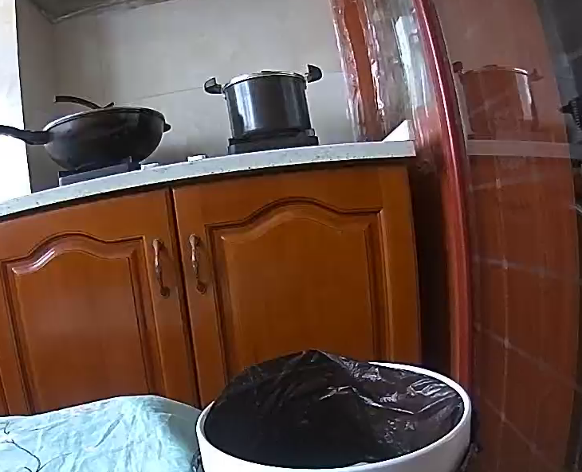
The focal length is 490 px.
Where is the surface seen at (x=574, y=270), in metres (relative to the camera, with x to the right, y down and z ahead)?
(0.313, 0.016, 0.478)

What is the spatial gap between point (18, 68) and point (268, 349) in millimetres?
1054

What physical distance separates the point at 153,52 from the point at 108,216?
2.587 feet

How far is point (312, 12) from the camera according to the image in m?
1.465

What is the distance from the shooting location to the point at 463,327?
809 millimetres

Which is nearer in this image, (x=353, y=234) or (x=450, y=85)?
(x=450, y=85)

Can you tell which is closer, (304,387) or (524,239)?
(304,387)

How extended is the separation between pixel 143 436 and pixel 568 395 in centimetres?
45.6

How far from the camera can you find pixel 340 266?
3.018 ft

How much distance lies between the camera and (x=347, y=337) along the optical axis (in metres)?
0.923

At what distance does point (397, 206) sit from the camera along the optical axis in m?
0.920

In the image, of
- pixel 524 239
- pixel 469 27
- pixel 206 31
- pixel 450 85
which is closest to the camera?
pixel 524 239

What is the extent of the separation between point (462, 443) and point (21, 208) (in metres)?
0.912

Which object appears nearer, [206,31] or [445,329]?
[445,329]

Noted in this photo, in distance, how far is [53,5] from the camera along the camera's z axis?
1.361 m

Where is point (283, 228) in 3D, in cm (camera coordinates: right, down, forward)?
(-1.4, -1.3, 91.5)

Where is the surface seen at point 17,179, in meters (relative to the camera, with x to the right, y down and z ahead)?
(-0.730, -0.191, 1.199)

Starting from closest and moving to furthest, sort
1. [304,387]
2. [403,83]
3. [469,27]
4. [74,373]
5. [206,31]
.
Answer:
[304,387] → [469,27] → [74,373] → [403,83] → [206,31]

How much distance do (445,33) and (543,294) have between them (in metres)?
0.471

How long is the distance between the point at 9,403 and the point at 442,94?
106.9 cm

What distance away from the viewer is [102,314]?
910 mm

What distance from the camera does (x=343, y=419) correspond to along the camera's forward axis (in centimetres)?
41.5

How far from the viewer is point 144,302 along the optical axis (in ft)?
2.989
